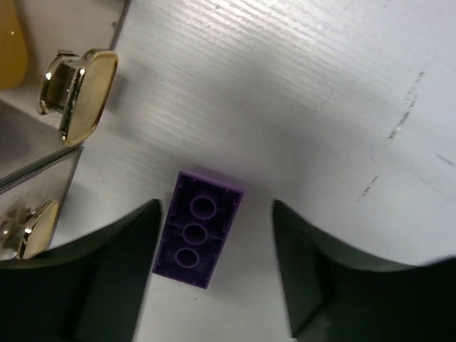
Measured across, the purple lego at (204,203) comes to 3.2 cm.
